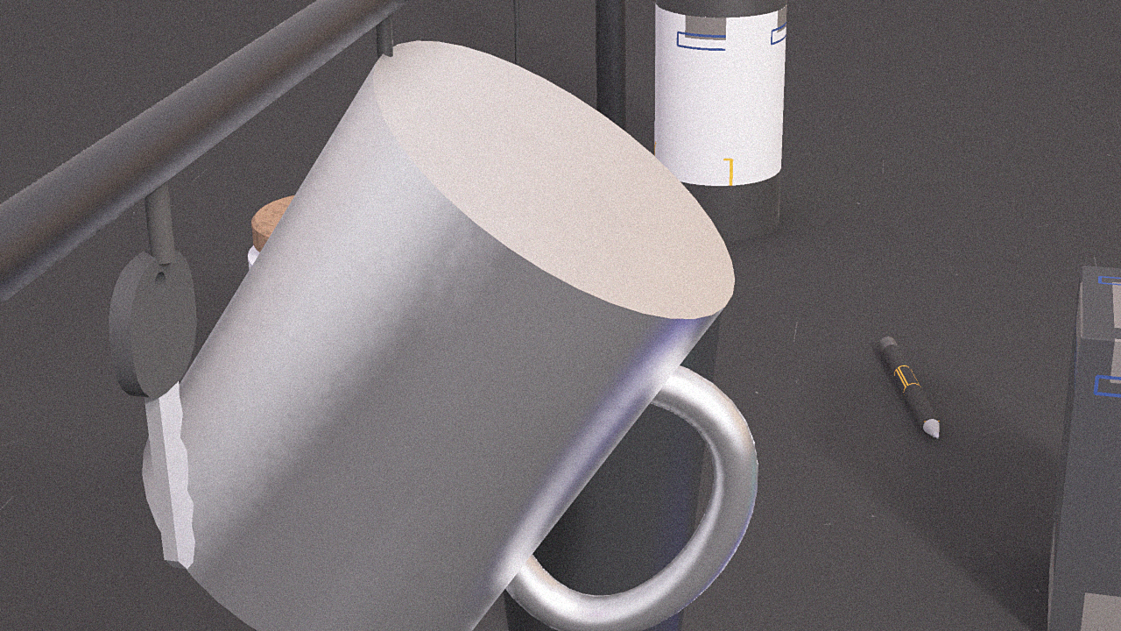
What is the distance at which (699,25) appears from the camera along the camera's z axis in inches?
45.61

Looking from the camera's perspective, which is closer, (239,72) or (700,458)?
(239,72)

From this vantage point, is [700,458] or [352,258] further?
[700,458]

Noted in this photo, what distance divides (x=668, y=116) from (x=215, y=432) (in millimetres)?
851

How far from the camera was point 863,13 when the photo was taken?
181.7 centimetres

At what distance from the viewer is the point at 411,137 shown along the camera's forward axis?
0.345 meters

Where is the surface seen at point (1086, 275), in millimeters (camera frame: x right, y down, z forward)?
(226, -17, 760)

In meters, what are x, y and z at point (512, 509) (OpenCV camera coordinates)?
(-0.010, 0.041, 0.370)

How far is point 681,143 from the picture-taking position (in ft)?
3.923

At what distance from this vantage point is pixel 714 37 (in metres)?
1.158

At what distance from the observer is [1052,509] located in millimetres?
864

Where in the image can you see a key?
[154,374]

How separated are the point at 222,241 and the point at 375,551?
887mm

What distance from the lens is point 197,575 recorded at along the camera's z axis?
1.249ft

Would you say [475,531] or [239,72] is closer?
[239,72]

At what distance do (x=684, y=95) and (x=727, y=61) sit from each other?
0.125 ft

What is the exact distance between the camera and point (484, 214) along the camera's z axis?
13.28 inches
